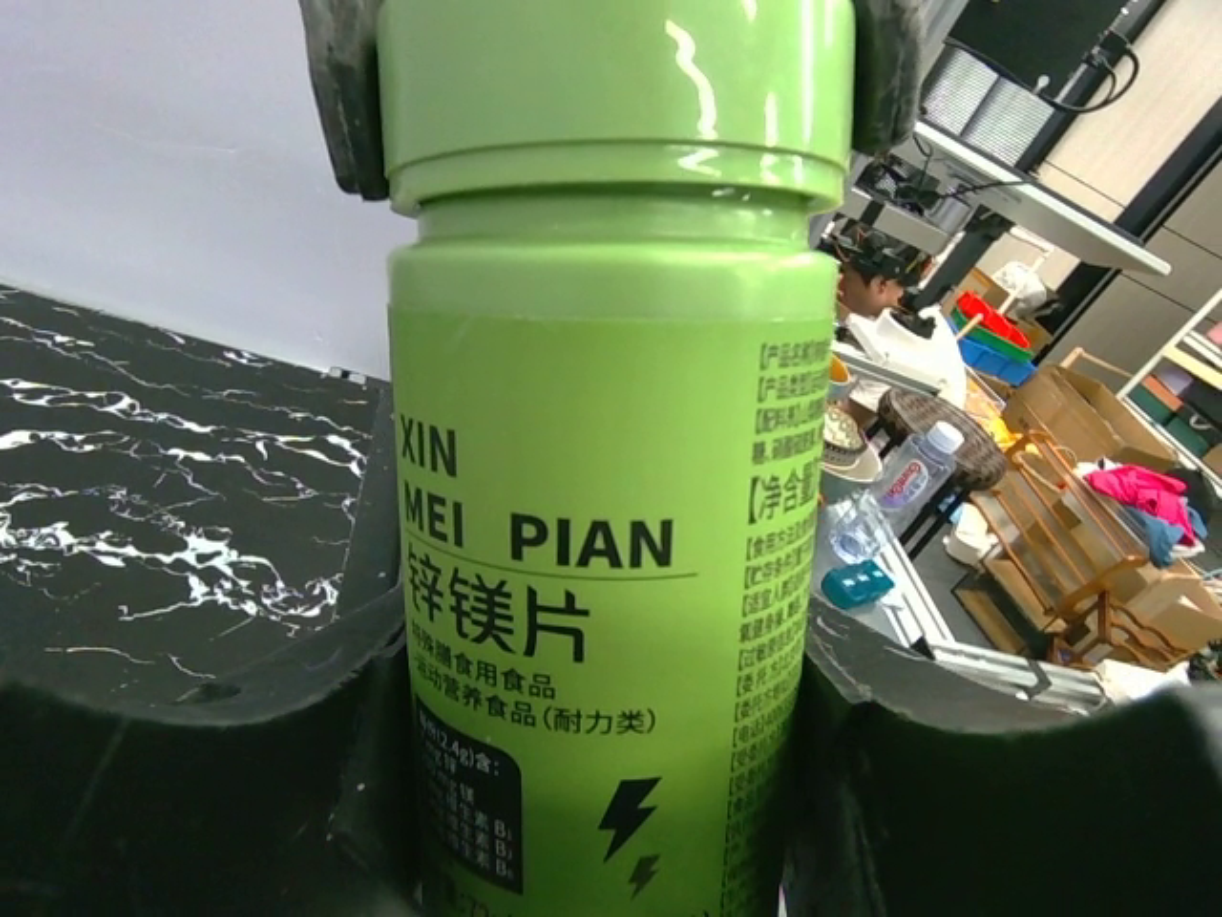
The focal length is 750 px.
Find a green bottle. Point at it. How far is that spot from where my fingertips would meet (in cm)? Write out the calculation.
Where the fingertips would meet: at (604, 562), depth ≈ 14.9 cm
Green bottle: at (613, 170), depth ≈ 6.2 cm
Forward = object depth - fingertip depth = 6.2 - 14.9 = -8.7 cm
Right of the fingertips ≈ 0.2 cm
Down from the fingertips ≈ -4.4 cm
Straight-line distance = √(forward² + right² + down²) = √((-8.7)² + 0.2² + (-4.4)²) = 9.8 cm
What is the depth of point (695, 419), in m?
0.07
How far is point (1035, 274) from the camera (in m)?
4.19
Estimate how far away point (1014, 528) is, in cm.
255.8
